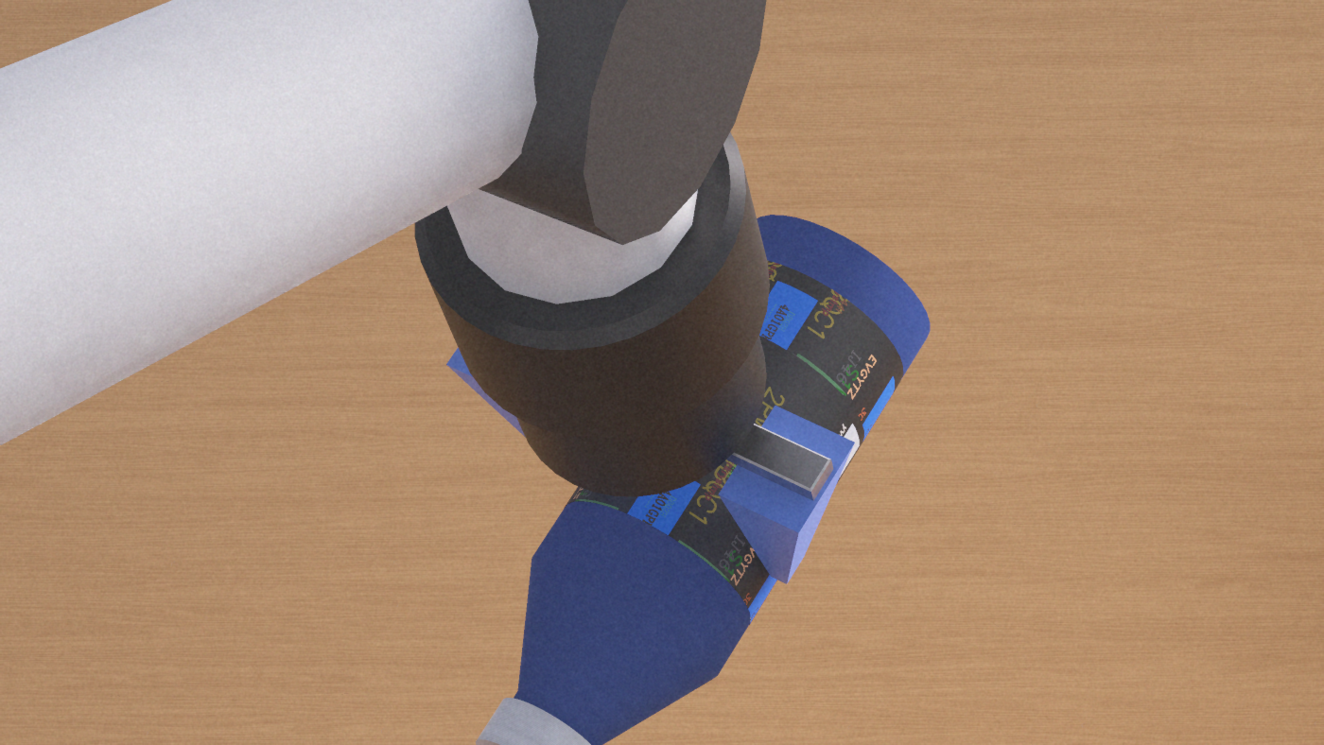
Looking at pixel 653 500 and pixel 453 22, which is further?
pixel 653 500

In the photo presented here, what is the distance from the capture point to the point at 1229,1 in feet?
9.62

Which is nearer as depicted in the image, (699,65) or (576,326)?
(699,65)

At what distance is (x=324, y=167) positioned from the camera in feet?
1.78

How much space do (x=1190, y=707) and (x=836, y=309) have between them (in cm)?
152.2

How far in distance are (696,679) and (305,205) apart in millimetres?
307

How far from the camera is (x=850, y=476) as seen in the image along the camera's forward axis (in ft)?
8.10

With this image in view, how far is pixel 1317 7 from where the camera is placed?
2925 millimetres

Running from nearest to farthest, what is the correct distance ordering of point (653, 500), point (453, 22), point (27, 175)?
point (27, 175), point (453, 22), point (653, 500)

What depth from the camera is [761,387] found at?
0.76 m

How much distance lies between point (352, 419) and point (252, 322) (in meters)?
0.15

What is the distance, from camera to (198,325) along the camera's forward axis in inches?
20.72

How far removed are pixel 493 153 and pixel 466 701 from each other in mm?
1731

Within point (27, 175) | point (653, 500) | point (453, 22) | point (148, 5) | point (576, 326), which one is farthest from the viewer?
point (148, 5)

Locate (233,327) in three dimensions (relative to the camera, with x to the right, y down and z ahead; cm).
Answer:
(-35.4, -3.7, 259.8)

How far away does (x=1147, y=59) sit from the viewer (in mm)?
2866

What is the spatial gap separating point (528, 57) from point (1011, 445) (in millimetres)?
1930

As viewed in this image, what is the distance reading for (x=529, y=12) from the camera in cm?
59.5

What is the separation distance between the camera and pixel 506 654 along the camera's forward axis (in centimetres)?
233.2

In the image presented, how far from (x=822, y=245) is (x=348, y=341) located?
177.2 cm

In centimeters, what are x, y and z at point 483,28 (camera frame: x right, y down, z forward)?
(-3.3, -6.4, 58.3)

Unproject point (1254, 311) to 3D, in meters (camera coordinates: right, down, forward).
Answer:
(0.491, -0.051, 2.612)

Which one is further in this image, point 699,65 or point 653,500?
point 653,500
